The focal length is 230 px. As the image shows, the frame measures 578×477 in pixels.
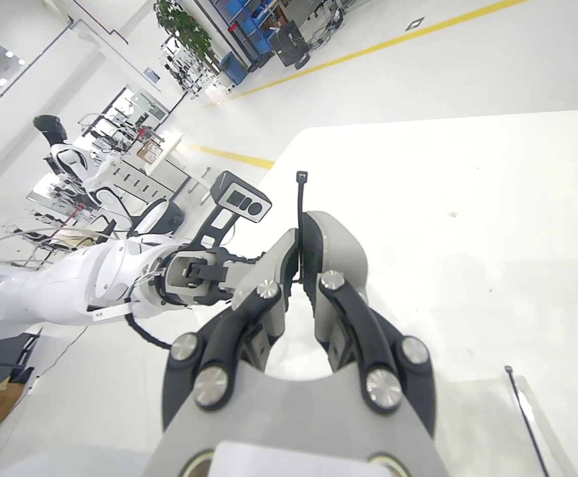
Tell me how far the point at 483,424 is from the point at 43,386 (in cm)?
443.2

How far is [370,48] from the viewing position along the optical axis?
2.079 metres

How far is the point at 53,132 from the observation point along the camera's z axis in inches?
84.98

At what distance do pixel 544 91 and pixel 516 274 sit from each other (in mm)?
1351

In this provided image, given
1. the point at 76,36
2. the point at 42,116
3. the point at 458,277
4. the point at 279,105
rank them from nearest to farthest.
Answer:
the point at 458,277 → the point at 42,116 → the point at 279,105 → the point at 76,36

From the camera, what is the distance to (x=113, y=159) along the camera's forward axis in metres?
2.353

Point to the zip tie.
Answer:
(301, 200)

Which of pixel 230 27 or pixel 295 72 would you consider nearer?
pixel 295 72

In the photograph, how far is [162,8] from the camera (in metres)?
3.806

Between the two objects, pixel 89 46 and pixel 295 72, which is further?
pixel 89 46

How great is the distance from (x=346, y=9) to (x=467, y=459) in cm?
434.8

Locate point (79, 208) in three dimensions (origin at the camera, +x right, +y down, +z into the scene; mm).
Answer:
(-3383, -506, 3820)

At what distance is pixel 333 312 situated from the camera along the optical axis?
0.275ft

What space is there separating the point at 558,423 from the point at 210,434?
0.910 feet

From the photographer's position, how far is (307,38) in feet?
10.384

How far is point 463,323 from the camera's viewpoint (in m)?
0.237

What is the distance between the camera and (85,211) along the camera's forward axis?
386.7cm

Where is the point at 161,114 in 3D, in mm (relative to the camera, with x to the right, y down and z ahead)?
(-2994, -2944, 5318)
